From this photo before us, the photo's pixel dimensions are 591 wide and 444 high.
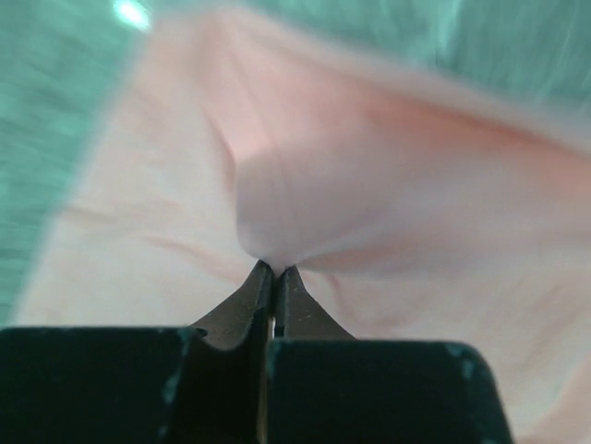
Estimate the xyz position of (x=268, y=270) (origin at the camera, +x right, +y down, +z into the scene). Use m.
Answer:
(-0.009, 0.016, 0.129)

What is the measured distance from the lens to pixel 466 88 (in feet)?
0.646

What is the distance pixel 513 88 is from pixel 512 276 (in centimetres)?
11.8

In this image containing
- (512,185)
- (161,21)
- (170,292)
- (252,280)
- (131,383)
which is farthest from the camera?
(170,292)

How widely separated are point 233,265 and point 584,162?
221 mm

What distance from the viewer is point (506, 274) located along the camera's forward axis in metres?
0.235

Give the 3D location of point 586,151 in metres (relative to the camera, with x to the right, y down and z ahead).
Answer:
(0.171, -0.043, 0.209)

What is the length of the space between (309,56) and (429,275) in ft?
0.494

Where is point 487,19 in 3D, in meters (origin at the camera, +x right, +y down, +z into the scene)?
(0.100, -0.106, 0.185)

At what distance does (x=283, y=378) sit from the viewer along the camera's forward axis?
0.032m

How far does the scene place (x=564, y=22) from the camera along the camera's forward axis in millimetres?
186

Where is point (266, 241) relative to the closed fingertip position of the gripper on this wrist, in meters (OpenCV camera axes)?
(-0.011, -0.007, 0.072)

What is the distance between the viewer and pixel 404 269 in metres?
0.230

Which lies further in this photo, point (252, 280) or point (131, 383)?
point (252, 280)

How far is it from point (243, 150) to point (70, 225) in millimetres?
120

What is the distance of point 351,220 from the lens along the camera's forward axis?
0.215m

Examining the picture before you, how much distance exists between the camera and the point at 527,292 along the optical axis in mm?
244

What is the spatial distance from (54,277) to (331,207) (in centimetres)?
18.8

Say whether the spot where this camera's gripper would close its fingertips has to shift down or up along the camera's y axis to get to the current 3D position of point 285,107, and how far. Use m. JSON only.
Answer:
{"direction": "up", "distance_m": 0.081}

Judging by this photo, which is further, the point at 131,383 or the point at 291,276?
the point at 291,276

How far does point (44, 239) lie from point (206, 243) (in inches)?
4.04

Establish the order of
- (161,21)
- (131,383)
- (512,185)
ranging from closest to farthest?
(131,383) → (161,21) → (512,185)

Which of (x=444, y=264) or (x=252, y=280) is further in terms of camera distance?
(x=444, y=264)

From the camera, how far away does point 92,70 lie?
19.1 cm

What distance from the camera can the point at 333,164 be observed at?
205mm

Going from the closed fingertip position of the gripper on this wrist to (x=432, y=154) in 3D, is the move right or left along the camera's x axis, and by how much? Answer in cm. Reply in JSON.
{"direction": "right", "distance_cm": 8.4}

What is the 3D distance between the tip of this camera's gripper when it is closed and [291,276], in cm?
2.9
